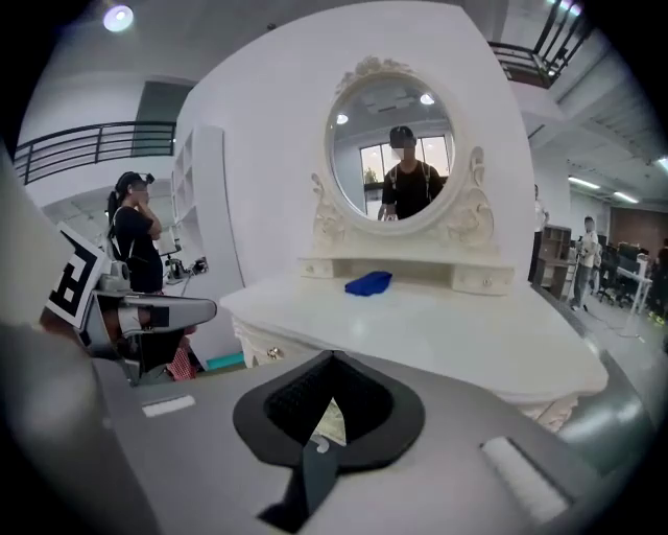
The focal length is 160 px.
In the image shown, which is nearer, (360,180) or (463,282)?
(463,282)

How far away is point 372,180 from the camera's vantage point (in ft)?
1.66

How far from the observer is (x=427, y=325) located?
0.835ft

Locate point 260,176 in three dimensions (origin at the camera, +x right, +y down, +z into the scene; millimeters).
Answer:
(-395, -495, 728)

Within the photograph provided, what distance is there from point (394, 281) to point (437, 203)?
0.28m

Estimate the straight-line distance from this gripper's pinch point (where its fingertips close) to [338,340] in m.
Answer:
0.16

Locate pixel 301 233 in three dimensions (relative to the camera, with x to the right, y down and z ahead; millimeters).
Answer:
(-151, -159, 700)

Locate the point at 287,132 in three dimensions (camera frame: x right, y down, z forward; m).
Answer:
(-0.212, -0.619, 0.568)

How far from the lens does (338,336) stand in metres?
0.26

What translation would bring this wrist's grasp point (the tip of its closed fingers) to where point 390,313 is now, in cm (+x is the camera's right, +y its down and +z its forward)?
(12.4, 4.1, 20.1)

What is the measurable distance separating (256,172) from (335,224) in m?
0.58

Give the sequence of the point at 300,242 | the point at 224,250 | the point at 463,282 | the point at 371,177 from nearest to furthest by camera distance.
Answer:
the point at 463,282, the point at 371,177, the point at 300,242, the point at 224,250

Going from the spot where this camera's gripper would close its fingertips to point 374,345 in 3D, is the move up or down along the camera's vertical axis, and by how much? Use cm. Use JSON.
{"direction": "down", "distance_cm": 6.8}

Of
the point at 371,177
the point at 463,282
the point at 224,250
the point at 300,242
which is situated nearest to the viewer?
the point at 463,282

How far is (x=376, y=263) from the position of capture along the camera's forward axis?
0.50 metres

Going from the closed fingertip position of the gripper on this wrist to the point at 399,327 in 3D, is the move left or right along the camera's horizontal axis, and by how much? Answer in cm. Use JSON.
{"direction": "right", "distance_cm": 12.4}

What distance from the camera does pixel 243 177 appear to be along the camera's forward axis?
79.9cm

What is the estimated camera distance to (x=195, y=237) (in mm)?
900

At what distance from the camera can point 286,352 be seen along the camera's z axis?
30.9 centimetres

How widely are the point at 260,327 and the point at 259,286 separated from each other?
0.876 feet

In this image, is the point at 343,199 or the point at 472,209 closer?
the point at 472,209

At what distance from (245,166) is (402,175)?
2.826ft

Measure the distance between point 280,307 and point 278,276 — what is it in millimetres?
304

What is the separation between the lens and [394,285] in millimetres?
440

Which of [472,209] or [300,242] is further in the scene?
[300,242]

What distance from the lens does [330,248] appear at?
62.8 centimetres

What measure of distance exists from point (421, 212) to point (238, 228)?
1069mm
